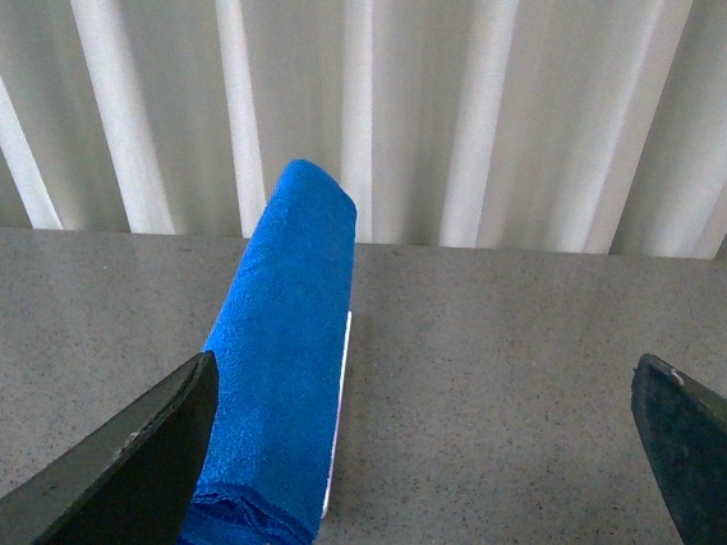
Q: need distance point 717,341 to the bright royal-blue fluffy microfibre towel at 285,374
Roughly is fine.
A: 52cm
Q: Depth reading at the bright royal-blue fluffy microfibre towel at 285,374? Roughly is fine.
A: 29cm
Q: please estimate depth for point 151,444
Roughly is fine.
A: 8cm
